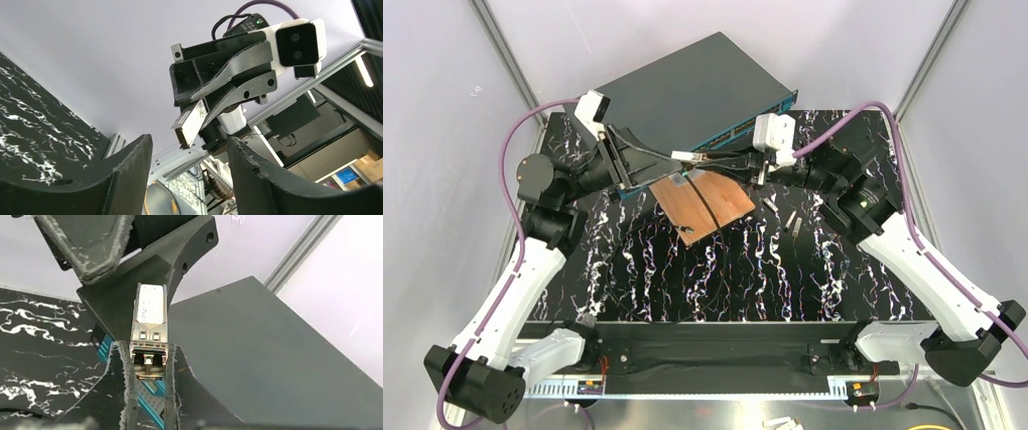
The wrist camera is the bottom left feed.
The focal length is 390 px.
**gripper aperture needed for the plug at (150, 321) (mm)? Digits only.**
13

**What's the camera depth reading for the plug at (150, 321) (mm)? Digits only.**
151

